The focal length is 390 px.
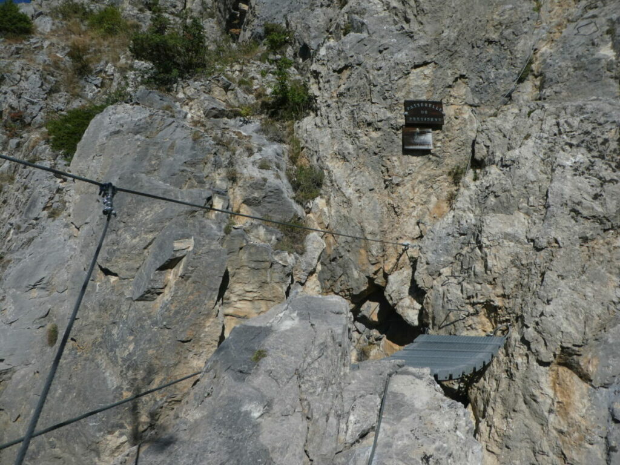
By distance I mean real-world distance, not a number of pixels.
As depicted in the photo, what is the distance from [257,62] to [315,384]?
1005 centimetres

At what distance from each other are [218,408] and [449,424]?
269 cm

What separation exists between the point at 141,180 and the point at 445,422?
6042 millimetres

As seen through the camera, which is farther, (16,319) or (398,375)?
(16,319)

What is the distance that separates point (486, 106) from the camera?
880 centimetres

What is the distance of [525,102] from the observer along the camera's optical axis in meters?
8.03

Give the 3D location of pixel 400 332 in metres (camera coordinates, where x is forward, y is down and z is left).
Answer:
(9.00, 2.28, -2.07)

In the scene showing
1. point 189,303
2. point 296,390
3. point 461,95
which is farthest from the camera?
point 461,95

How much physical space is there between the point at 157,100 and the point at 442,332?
8058 millimetres

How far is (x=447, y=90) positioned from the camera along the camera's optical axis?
899 centimetres

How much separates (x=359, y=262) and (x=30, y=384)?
625cm

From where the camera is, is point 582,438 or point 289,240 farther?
point 289,240

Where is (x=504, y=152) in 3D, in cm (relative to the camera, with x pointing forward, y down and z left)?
(777, -158, -384)

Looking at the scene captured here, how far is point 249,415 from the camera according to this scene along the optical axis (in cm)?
441

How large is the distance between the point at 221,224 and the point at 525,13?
7933 mm

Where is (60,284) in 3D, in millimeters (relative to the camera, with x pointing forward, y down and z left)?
(6809, 896, 4322)

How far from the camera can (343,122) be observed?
9.44m

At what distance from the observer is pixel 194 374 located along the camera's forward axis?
5406 mm

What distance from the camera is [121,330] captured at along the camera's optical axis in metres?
5.87

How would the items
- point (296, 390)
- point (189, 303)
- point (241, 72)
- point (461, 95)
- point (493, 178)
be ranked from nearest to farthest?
point (296, 390) → point (189, 303) → point (493, 178) → point (461, 95) → point (241, 72)

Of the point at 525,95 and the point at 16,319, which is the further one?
the point at 525,95

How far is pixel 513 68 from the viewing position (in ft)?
28.2

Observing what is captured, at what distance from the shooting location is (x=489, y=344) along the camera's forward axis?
630cm
